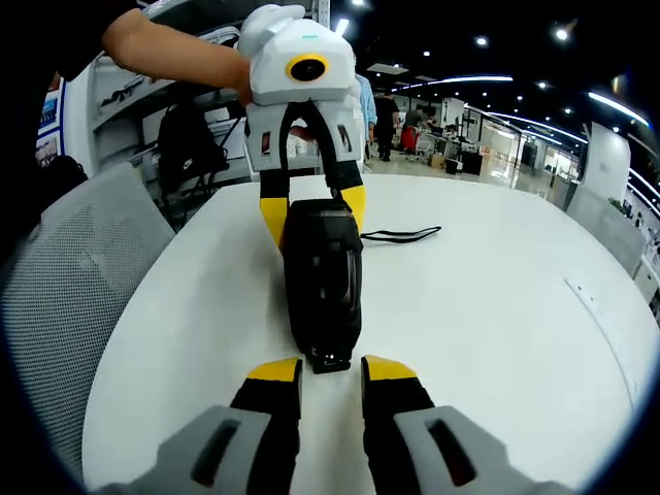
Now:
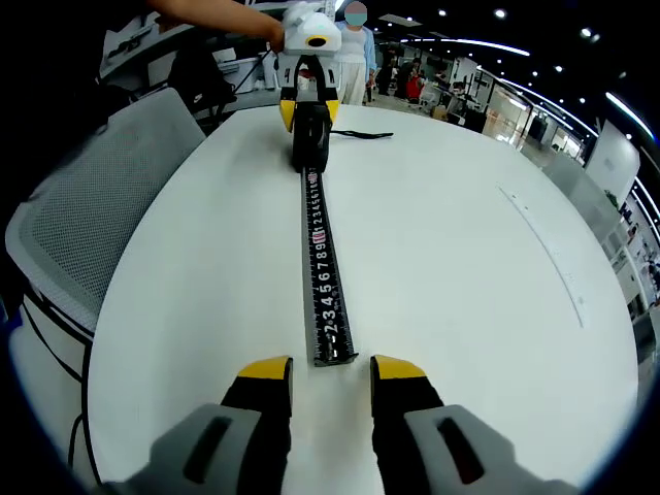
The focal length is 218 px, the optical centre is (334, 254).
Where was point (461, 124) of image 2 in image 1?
[460, 169]
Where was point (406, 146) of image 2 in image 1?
[457, 244]
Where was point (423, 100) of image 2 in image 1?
[419, 150]
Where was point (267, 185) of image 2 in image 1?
hidden
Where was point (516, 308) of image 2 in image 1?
out of view
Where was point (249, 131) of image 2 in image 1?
[228, 230]
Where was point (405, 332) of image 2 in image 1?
out of view
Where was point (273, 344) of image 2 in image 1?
out of view
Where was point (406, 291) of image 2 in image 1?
out of view
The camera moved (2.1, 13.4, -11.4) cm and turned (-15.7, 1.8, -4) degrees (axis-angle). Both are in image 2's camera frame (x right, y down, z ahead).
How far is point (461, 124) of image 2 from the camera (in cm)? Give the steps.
Same point in image 1: (460, 169)
Lens distortion: too large to triangulate
Estimated depth: about 305.6 cm
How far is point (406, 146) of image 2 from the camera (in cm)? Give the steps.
Same point in image 1: (457, 244)
Lens distortion: too large to triangulate
Estimated depth: about 36.6 cm
